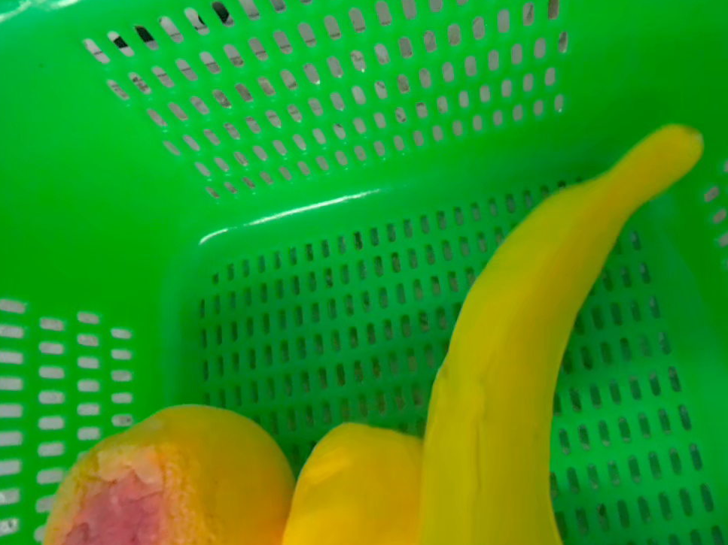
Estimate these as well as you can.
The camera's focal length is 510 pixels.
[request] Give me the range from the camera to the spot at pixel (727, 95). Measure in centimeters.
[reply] 13.1 centimeters
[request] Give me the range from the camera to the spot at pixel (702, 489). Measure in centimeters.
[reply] 14.5 centimeters
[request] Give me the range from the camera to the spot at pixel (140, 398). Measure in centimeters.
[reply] 19.0 centimeters
